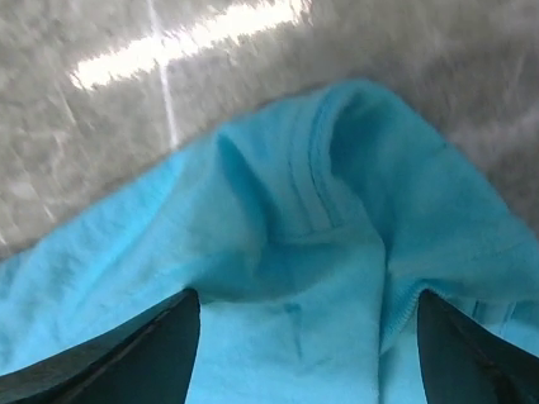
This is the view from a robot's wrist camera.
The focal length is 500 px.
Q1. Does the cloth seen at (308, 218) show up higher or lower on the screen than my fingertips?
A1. Higher.

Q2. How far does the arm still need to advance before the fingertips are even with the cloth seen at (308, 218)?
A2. 0.4 inches.

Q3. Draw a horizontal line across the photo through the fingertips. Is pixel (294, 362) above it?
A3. No.

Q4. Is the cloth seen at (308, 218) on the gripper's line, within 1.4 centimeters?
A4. No.

